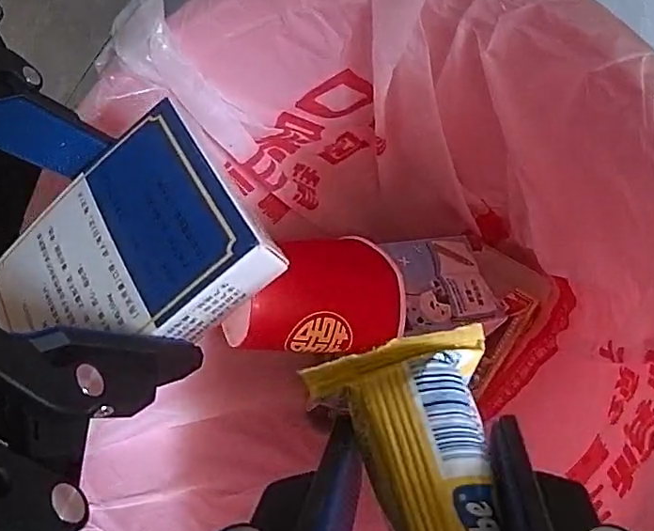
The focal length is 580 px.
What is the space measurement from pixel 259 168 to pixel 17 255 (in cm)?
13.7

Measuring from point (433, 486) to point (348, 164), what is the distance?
24.9cm

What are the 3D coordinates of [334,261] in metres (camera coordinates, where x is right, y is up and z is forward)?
(0.004, 0.002, 0.304)

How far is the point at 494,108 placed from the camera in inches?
8.74

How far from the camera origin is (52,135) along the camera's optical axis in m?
0.149

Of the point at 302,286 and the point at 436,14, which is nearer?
the point at 436,14

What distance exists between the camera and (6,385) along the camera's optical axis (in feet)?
0.292

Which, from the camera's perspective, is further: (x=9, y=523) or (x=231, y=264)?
(x=231, y=264)

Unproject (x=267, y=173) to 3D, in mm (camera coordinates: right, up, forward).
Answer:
(-30, 45, 279)

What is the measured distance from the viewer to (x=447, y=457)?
0.095 m

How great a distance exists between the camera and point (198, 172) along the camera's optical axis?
148mm

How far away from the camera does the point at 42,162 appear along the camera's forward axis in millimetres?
155

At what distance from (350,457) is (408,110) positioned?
182 millimetres

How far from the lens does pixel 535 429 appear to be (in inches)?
11.37

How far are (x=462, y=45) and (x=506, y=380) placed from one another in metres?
0.245

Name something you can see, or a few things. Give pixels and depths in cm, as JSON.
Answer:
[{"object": "small printed carton", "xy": [451, 285], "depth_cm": 33.8}, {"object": "blue-and-white box", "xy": [141, 238], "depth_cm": 14.7}, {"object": "red paper cup", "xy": [329, 313], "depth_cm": 29.3}, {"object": "yellow snack wrapper", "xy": [460, 520], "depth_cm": 8.7}, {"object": "pink plastic bag", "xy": [620, 181], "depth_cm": 18.0}]

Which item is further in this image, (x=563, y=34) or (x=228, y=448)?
(x=228, y=448)

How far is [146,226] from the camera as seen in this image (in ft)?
0.486
